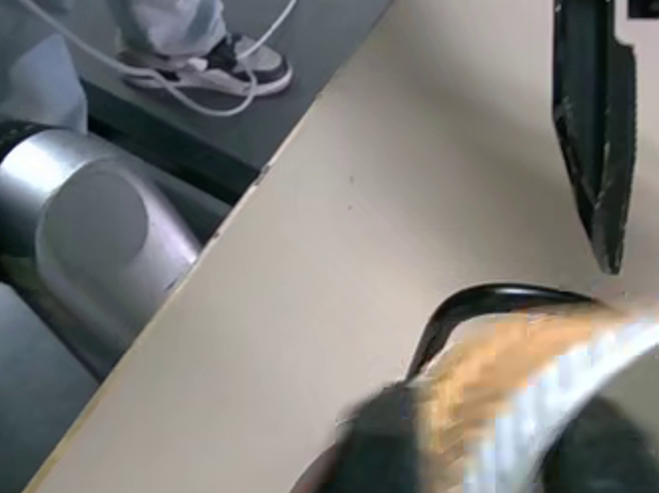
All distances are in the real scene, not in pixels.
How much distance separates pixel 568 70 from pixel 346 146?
17.1cm

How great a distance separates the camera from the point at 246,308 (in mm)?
306

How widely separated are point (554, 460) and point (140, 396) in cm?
23.6

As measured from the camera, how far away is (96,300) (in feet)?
1.43

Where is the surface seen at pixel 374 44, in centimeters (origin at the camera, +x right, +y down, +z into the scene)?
(2.2, -9.3, 37.7)

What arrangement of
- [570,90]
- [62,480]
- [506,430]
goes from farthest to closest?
[62,480] > [570,90] > [506,430]

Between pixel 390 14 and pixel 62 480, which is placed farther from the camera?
pixel 390 14

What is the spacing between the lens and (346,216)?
33.0 cm

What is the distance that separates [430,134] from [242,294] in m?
0.11

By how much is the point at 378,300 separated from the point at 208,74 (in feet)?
3.79

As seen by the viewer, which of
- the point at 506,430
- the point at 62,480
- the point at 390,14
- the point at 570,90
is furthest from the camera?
the point at 390,14

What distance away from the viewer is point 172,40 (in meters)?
1.32

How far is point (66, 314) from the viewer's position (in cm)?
44.2

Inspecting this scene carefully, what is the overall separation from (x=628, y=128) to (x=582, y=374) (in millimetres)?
117

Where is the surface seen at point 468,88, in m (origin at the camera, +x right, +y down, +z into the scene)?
(0.064, -0.072, 0.368)

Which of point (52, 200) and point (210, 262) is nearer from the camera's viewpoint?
point (210, 262)

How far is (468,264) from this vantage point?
1.056 feet

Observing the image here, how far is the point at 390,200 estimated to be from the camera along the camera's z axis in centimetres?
33.5

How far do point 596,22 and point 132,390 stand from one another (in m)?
0.20

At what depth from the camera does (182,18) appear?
1293mm

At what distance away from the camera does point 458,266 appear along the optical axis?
0.32 metres

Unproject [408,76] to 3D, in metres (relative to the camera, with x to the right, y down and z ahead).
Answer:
(0.037, -0.077, 0.369)

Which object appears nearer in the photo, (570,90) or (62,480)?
(570,90)
